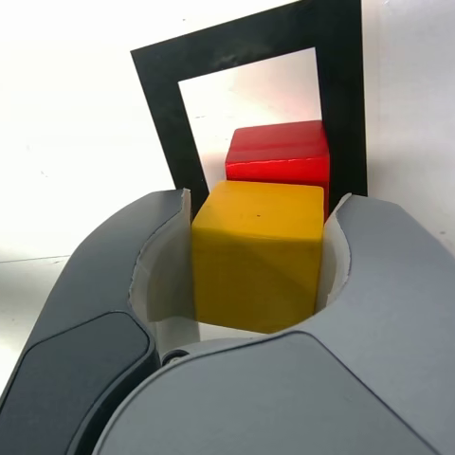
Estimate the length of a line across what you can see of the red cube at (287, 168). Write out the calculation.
Actual size ≈ 3.9 cm
Edge pixels: (226, 168), (329, 168)
Size in the image = 329 - 226 = 103 px
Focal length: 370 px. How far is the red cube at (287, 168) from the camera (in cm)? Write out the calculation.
Distance from the camera = focal length × actual size / size in the image = 370 × 3.9 / 103 = 14.0 cm
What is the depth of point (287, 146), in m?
0.150
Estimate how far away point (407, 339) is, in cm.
6.0
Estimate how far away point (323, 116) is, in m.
0.168
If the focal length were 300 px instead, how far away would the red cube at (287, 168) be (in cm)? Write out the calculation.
Distance from the camera = focal length × actual size / size in the image = 300 × 3.9 / 103 = 11.4 cm
